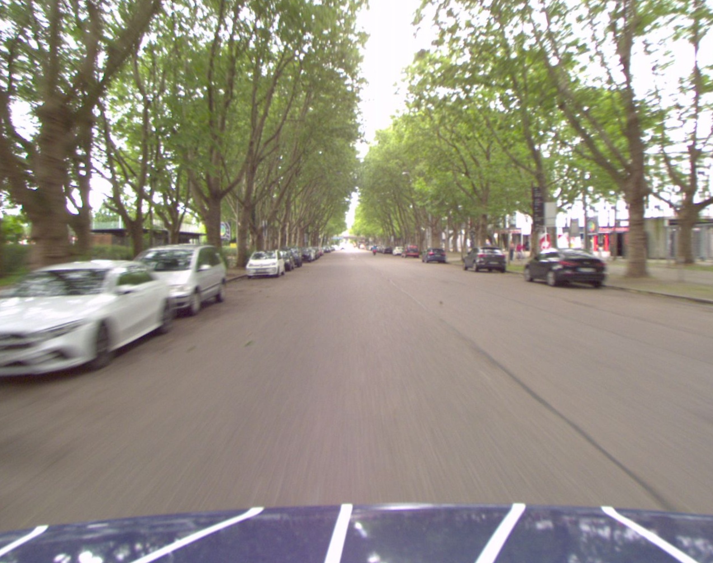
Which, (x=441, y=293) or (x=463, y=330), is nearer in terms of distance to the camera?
(x=463, y=330)

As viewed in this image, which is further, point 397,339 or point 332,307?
point 332,307

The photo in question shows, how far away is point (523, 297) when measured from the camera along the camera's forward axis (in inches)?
599

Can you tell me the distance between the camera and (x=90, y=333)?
21.6ft

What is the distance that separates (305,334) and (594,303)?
27.5 ft

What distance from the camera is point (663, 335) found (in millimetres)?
9214

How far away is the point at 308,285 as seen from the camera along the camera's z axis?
21.0 meters

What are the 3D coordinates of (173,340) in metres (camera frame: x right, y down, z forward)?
(-3.46, 1.09, 9.61)

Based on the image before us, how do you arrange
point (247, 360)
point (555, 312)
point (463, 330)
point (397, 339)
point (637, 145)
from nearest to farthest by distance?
point (247, 360)
point (397, 339)
point (463, 330)
point (555, 312)
point (637, 145)

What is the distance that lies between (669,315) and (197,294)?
36.0ft

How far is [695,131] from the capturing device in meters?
26.8

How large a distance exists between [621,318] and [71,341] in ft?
34.6

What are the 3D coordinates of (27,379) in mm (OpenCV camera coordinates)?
(-3859, 1141, 5981)

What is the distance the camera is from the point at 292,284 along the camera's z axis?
2157 cm

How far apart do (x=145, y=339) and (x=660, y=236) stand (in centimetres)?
4151

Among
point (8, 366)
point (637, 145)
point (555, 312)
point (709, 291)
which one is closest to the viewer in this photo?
point (8, 366)

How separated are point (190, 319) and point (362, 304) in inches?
181

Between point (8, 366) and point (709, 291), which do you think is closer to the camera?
point (8, 366)

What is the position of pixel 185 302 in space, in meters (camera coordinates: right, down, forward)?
(-3.86, 0.46, 11.40)

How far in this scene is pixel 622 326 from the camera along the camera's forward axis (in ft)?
33.2

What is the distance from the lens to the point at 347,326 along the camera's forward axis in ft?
34.7

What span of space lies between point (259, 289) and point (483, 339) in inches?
494

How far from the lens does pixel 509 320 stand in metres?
10.8
